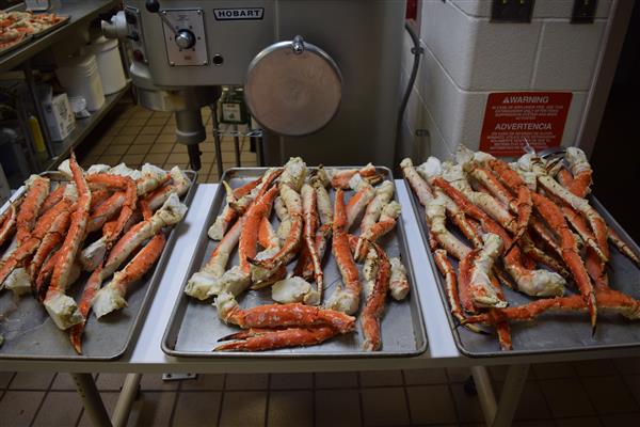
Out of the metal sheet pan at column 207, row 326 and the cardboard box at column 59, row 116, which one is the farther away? The cardboard box lies farther out.
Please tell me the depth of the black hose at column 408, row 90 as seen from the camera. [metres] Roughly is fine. Approximately 2.12 metres.
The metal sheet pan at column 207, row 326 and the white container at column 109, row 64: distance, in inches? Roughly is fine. Close to 101 inches.
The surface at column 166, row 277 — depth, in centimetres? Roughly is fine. The surface at column 166, row 277 sits about 160 centimetres away.
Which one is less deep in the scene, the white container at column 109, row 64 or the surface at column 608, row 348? the surface at column 608, row 348
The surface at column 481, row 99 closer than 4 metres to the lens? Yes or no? Yes
